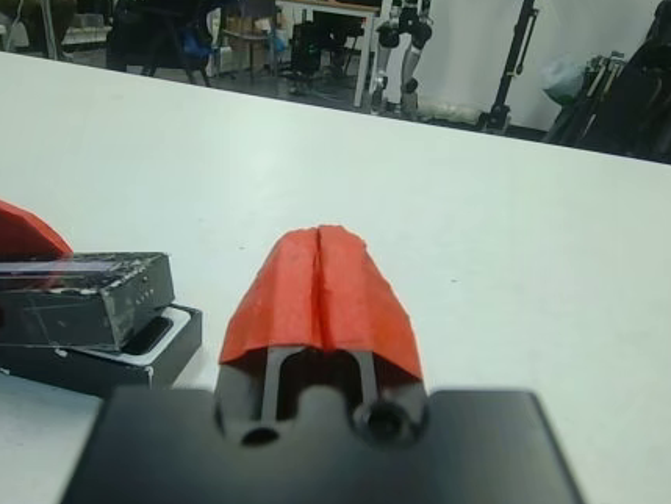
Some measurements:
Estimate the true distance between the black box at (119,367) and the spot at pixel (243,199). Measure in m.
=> 0.221 m.
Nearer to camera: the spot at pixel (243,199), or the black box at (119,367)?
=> The black box at (119,367).
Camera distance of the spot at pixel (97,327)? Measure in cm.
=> 17.1 cm.
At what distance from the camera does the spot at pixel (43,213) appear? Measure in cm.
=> 32.0 cm.
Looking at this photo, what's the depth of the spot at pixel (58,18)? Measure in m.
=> 3.020 m.
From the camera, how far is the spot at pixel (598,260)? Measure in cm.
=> 36.6 cm.
